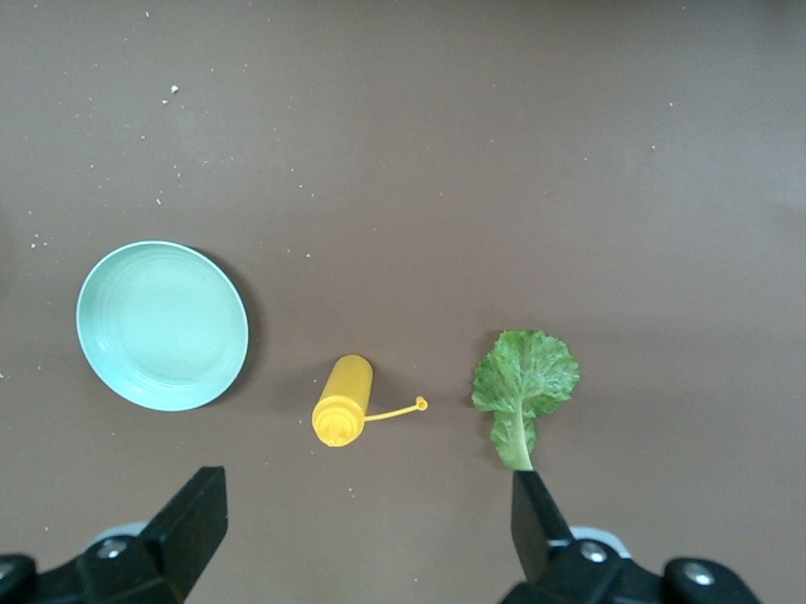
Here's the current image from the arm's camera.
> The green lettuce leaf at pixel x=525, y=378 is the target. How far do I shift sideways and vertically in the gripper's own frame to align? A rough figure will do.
right by 15 centimetres, down by 7 centimetres
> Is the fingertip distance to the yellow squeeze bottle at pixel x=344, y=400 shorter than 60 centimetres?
yep
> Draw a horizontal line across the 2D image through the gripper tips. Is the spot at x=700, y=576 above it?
nope
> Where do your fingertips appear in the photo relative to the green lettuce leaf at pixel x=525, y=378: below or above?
below
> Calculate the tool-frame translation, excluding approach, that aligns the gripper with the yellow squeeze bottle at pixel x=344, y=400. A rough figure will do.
left by 4 centimetres, down by 6 centimetres
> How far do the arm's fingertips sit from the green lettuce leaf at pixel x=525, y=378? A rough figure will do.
approximately 42 centimetres
